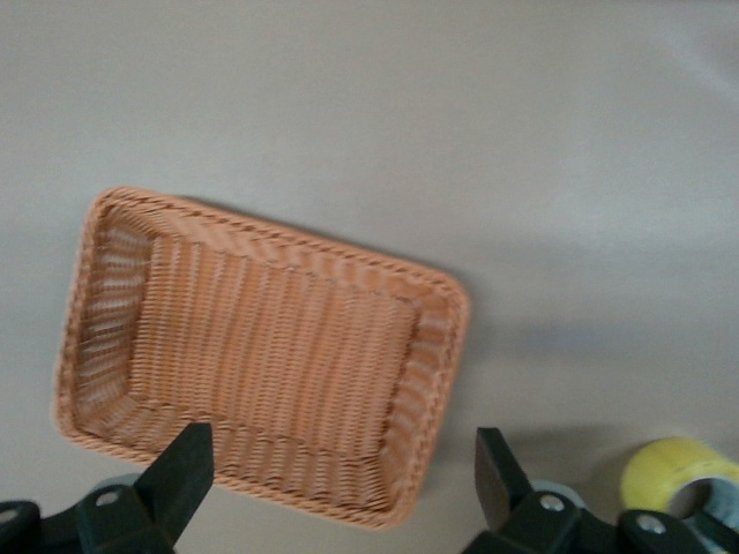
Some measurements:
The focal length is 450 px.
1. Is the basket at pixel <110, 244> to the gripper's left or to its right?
left
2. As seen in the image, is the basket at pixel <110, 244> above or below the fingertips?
above
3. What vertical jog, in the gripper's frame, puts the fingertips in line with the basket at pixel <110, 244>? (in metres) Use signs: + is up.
0.075
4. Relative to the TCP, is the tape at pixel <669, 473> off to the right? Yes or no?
yes
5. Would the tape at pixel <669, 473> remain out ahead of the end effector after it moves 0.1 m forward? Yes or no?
yes
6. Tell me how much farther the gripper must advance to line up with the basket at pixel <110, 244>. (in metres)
0.248
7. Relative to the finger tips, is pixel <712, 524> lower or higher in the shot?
lower
